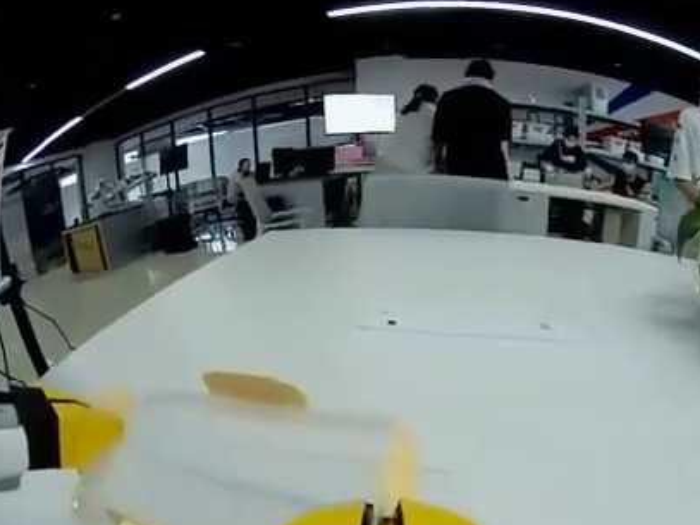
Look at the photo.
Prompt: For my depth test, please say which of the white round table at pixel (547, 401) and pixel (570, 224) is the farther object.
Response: Pixel (570, 224).

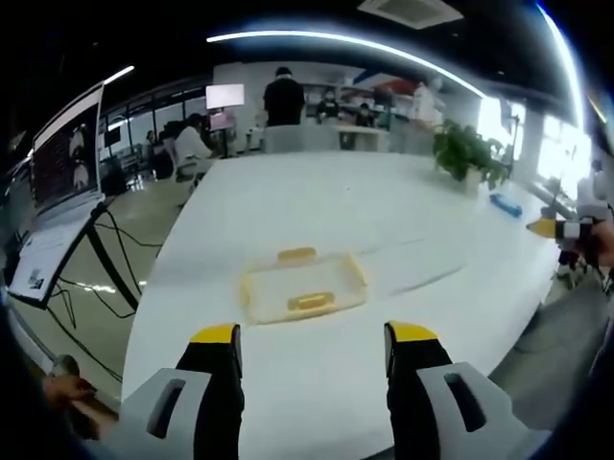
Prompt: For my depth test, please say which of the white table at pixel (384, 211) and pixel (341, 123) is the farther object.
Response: Pixel (341, 123).

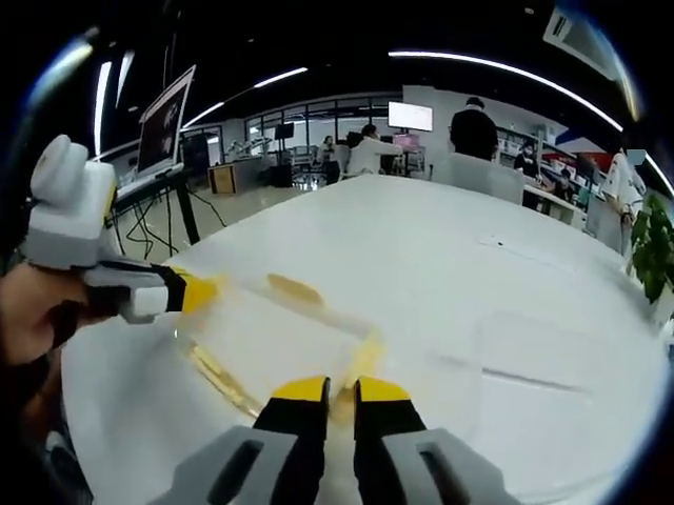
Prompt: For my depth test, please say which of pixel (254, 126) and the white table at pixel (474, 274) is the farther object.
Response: Pixel (254, 126).

